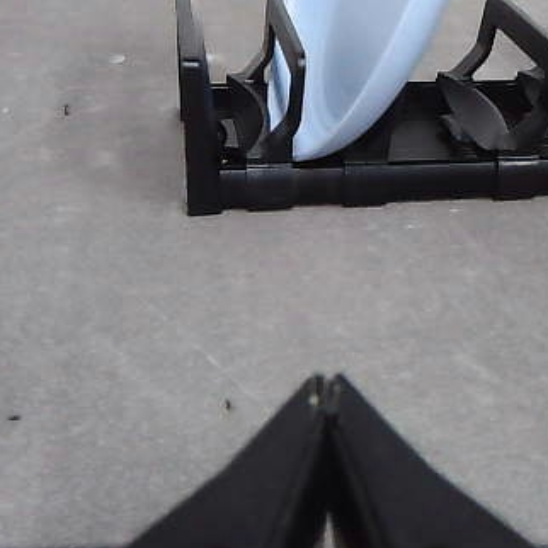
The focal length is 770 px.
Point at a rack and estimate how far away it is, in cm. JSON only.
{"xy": [542, 131], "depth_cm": 40.8}
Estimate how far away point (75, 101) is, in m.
0.472
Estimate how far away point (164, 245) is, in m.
0.357
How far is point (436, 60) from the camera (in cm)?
57.7
